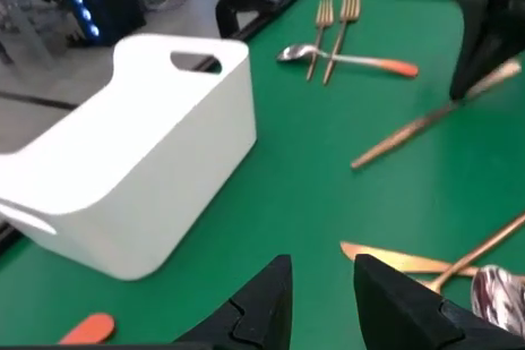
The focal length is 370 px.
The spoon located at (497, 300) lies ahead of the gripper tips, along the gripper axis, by 0.06m.
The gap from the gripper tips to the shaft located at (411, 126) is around 0.25m.
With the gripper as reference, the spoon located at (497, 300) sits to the right.
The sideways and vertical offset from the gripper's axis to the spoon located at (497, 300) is 0.09m right and 0.05m down.
